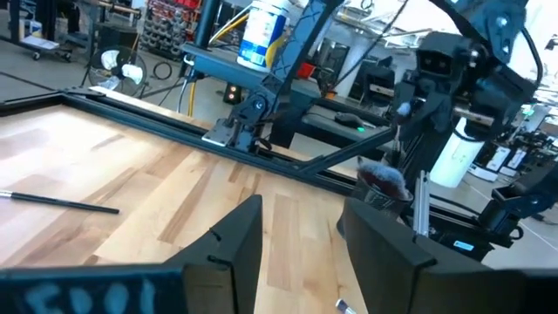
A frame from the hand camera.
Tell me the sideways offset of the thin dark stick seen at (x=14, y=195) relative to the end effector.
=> 0.297 metres left
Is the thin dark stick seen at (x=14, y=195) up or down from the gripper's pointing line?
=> down
